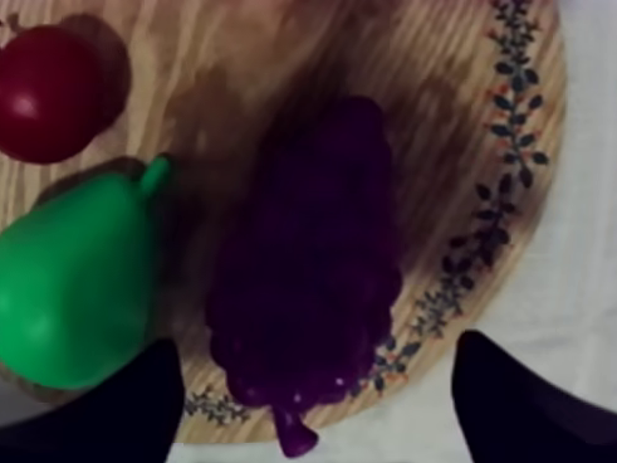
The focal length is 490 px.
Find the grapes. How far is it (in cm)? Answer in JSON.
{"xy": [304, 271], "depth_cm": 14.8}
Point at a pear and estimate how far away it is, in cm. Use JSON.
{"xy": [70, 296], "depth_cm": 13.2}
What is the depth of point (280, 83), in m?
0.17
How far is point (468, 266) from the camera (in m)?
0.19
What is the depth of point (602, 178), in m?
0.20
